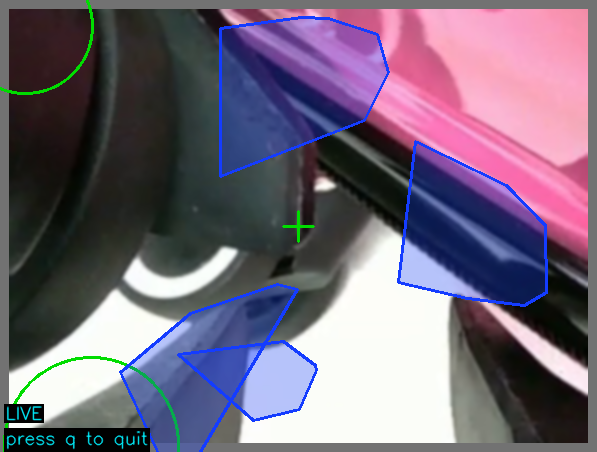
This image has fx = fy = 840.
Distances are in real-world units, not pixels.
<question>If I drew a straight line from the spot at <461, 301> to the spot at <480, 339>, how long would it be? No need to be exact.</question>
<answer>3 cm</answer>
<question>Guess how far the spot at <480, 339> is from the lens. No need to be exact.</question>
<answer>12 cm</answer>
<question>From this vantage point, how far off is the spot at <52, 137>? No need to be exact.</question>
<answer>9 cm</answer>
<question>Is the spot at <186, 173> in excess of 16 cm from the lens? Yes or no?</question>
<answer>No</answer>
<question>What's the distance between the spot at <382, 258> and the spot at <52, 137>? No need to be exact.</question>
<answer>17 cm</answer>
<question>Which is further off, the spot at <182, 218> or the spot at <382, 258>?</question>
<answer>The spot at <382, 258></answer>
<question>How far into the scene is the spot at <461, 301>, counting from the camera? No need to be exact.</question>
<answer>15 cm</answer>
